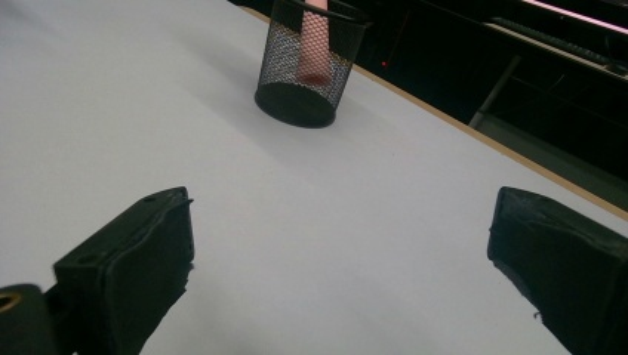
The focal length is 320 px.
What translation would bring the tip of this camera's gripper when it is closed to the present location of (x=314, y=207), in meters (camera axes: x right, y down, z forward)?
(-0.008, 0.014, 0.104)

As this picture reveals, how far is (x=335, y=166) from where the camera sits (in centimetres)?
26.4

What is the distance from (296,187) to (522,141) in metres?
1.600

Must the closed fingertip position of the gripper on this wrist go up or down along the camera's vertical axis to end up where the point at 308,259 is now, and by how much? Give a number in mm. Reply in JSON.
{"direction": "down", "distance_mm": 40}

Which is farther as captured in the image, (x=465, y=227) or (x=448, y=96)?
(x=448, y=96)

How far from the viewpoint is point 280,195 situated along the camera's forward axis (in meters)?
0.217

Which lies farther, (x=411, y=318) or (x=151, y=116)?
(x=151, y=116)

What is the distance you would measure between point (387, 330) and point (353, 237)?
6.0 cm

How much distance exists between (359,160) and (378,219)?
71 mm

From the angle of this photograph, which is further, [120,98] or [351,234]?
[120,98]

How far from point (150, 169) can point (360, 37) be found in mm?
201

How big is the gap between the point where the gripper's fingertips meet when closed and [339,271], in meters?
0.083

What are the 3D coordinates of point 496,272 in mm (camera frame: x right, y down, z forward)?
(125, 65, 217)

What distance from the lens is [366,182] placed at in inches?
10.20

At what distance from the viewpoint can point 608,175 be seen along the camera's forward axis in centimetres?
134.7

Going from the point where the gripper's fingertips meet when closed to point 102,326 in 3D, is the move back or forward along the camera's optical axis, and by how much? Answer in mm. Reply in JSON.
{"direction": "back", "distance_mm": 55}

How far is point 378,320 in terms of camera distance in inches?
6.43

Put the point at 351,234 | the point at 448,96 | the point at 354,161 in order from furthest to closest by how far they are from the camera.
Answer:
the point at 448,96
the point at 354,161
the point at 351,234

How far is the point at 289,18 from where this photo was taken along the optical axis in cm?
25.9

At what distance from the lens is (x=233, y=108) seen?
290 millimetres

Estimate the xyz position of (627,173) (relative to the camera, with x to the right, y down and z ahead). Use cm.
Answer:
(130.0, -1.5, 132.7)

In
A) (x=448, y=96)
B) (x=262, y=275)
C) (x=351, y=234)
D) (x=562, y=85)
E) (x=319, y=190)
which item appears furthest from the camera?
(x=448, y=96)

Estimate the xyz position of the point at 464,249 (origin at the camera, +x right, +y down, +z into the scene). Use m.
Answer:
(0.107, 0.051, 0.227)

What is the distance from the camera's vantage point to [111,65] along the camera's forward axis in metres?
0.289

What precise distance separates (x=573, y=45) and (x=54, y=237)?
1697 millimetres

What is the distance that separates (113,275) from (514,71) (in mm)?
1716

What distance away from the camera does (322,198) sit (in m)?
0.226
